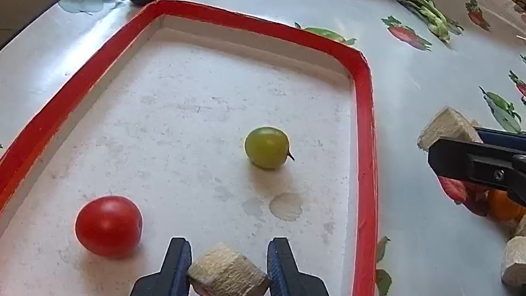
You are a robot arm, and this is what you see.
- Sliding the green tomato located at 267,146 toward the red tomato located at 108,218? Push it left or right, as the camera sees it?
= left
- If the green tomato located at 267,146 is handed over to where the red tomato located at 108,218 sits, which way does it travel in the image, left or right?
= left
